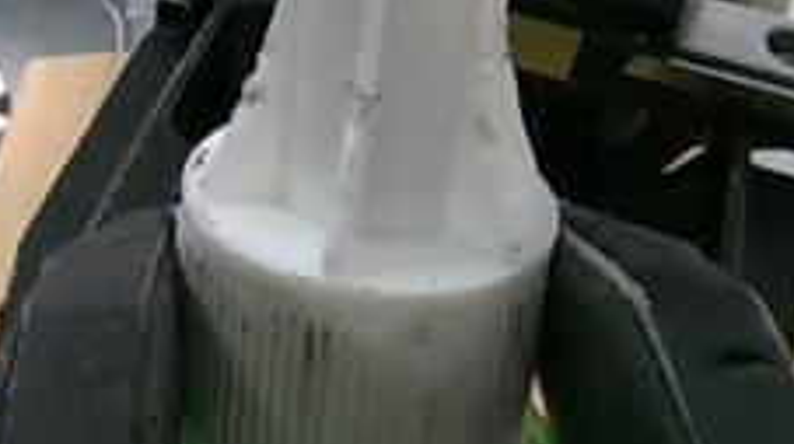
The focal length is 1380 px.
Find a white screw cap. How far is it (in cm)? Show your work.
Position in the image: (369, 222)
Edges: (195, 156), (557, 220)
Size in the image = √((557 − 195)² + (220 − 156)²) = 368 px
Actual size ≈ 2.5 cm
Depth = focal length × actual size ÷ size in the image = 1380 × 2.5 ÷ 368 = 9.4 cm
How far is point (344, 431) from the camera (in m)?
0.090
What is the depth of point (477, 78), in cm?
8.9
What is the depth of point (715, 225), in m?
0.131
